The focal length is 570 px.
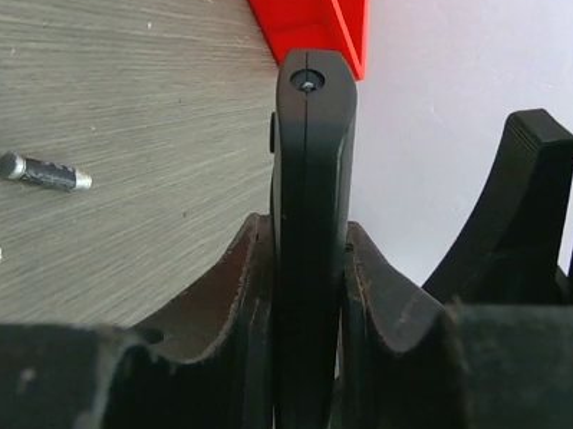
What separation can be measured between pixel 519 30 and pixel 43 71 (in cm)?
57.9

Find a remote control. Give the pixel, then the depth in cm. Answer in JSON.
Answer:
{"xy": [316, 147], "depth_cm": 8.7}

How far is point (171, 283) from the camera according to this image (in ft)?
1.064

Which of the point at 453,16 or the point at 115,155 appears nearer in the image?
the point at 115,155

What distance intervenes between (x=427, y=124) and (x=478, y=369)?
2.328ft

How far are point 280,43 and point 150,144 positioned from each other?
0.231 m

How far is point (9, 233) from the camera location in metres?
0.224

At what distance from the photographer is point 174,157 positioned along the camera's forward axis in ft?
1.122

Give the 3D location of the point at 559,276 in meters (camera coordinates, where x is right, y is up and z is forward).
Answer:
(0.078, -0.018, 0.158)

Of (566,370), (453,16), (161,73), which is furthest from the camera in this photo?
(453,16)

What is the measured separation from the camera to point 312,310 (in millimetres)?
101

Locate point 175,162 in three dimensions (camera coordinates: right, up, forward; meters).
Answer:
(-0.066, 0.032, 0.343)

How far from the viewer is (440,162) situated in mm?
718

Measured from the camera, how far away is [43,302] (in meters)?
0.237

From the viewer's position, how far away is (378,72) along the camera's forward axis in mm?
715

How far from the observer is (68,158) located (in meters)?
0.257

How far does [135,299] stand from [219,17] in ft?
0.770

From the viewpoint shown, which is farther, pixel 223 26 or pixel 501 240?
pixel 223 26
